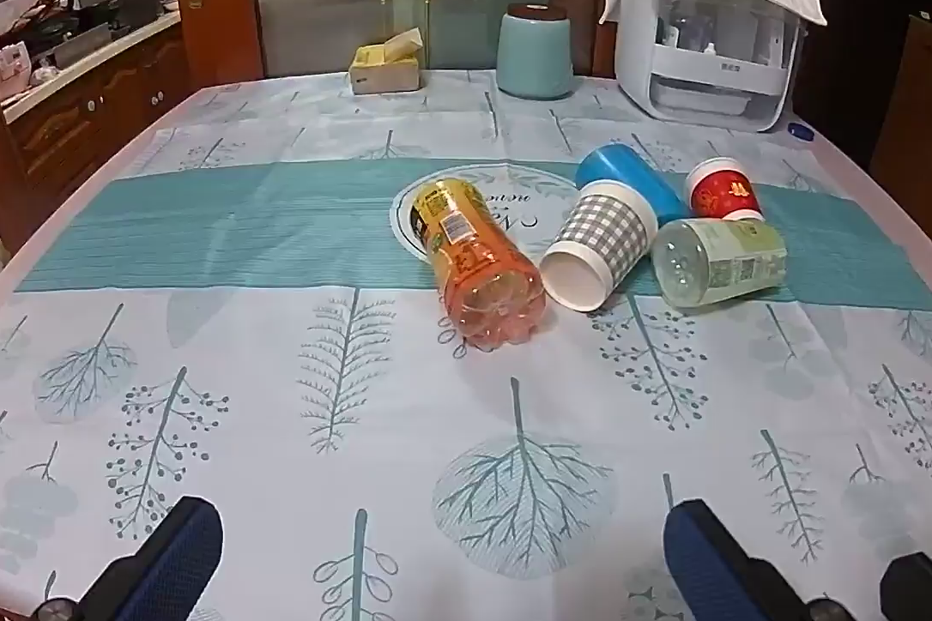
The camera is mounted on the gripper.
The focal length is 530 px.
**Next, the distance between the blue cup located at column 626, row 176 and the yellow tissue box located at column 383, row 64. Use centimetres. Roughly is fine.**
They're about 50 cm apart.

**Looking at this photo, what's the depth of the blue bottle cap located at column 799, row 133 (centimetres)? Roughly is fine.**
Depth: 77 cm.

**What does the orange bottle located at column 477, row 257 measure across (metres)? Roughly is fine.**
I'd estimate 0.06 m.

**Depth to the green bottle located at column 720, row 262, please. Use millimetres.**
364 mm from the camera.

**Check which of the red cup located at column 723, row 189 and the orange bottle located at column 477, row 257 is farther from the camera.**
The more distant is the red cup.

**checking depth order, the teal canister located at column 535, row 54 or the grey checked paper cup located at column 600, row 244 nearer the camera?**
The grey checked paper cup is closer to the camera.

